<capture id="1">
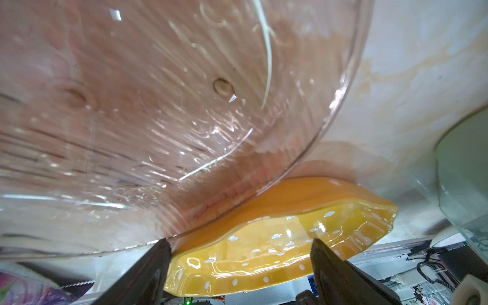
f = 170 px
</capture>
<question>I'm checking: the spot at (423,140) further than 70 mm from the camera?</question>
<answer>Yes.</answer>
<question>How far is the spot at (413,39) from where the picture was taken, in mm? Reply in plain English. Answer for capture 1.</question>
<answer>Seen from the camera, the spot at (413,39) lies at a depth of 63 mm.</answer>
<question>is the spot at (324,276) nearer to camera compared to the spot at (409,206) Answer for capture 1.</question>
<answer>Yes.</answer>
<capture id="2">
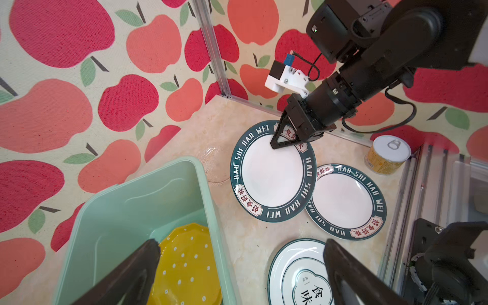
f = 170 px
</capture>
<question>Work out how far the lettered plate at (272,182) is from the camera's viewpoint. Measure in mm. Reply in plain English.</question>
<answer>From the look of it, the lettered plate at (272,182) is 337 mm from the camera.</answer>
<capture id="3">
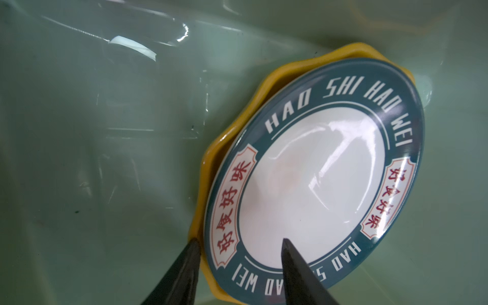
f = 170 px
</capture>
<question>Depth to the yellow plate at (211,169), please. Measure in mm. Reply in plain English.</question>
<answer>Looking through the camera, the yellow plate at (211,169) is about 87 mm away.</answer>
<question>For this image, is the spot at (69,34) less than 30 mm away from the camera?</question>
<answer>No.</answer>
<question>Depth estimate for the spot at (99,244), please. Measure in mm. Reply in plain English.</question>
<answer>The z-distance from the camera to the spot at (99,244) is 106 mm.</answer>
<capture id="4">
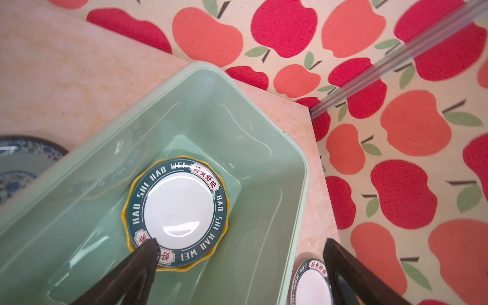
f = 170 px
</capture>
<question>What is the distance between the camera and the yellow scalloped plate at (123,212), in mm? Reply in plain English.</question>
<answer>The yellow scalloped plate at (123,212) has a depth from the camera of 277 mm.</answer>
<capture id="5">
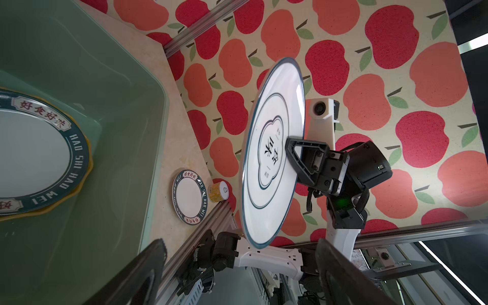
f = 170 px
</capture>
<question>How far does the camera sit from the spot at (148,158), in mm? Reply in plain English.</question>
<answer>From where the picture was taken, the spot at (148,158) is about 300 mm away.</answer>
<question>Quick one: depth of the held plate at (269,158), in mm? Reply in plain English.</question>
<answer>Along the camera's viewing axis, the held plate at (269,158) is 182 mm out.</answer>
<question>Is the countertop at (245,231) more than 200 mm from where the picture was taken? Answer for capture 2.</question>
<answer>Yes.</answer>
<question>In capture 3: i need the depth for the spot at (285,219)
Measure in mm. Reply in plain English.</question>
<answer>From the lens, the spot at (285,219) is about 129 mm away.</answer>
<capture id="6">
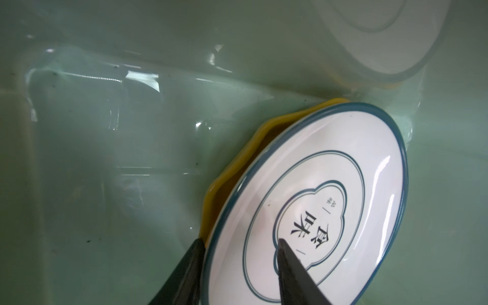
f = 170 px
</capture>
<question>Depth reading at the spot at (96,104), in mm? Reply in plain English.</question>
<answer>The image puts the spot at (96,104) at a depth of 89 mm.</answer>
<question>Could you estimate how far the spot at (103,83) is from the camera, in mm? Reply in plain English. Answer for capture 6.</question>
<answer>The camera sees the spot at (103,83) at a depth of 88 mm.</answer>
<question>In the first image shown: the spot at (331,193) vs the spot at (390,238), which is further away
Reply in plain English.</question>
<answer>Between the spot at (331,193) and the spot at (390,238), the object deeper in the scene is the spot at (390,238).</answer>
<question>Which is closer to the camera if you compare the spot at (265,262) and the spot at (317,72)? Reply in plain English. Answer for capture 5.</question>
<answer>Of the spot at (265,262) and the spot at (317,72), the camera is closer to the spot at (265,262).</answer>
